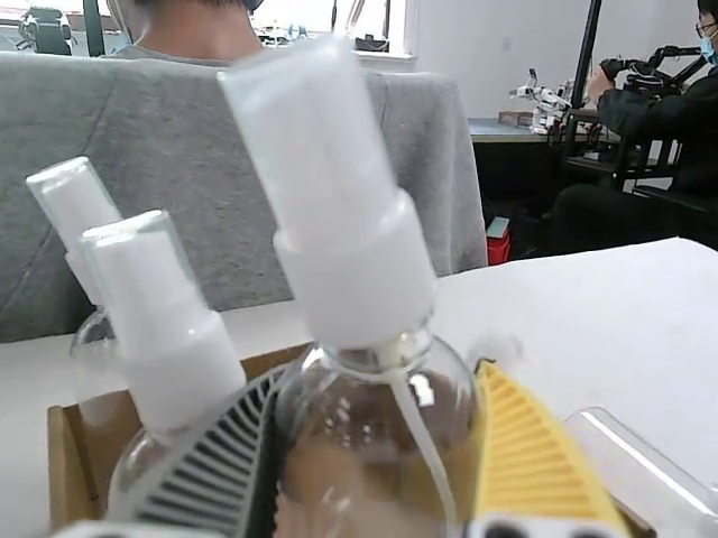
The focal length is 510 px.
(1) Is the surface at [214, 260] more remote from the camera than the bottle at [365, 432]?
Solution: Yes.
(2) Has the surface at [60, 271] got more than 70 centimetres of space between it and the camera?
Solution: No.
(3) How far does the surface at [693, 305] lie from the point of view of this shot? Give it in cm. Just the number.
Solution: 46.6
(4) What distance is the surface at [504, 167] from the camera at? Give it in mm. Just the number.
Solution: 2059
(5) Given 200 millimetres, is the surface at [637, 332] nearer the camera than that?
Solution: No.
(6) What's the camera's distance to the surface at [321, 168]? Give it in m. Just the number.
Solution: 0.073
